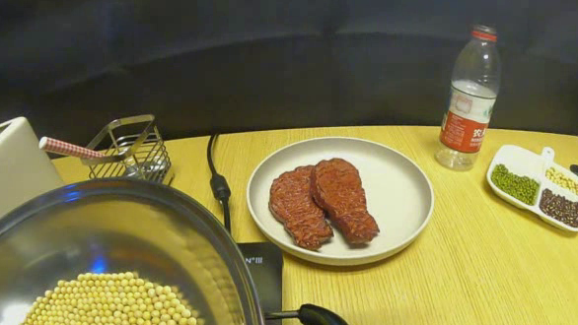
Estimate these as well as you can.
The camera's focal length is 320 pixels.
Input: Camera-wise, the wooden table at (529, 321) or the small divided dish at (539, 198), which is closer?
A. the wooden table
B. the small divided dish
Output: A
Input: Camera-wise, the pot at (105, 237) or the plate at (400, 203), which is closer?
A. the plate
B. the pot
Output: B
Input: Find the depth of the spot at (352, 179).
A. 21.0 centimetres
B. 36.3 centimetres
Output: B
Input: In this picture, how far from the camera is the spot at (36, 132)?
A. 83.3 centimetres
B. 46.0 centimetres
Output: B
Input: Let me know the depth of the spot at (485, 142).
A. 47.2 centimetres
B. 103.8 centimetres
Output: A
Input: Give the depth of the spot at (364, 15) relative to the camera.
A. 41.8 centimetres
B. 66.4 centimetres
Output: A
